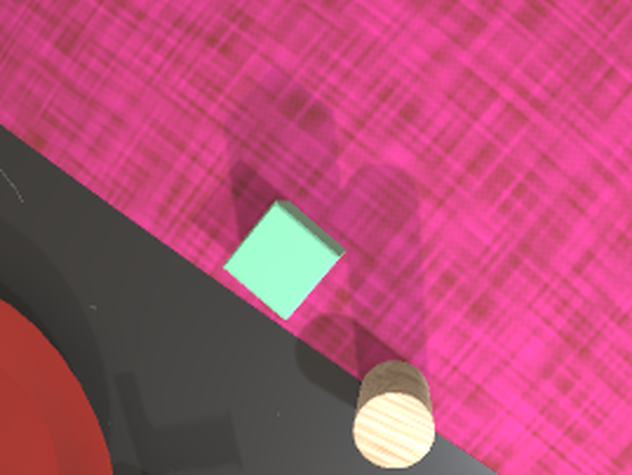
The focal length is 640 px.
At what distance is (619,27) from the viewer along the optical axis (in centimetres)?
30.2

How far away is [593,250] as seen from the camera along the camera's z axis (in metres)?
0.31

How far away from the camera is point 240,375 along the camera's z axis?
0.34 meters

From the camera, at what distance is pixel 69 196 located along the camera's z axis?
34.5cm
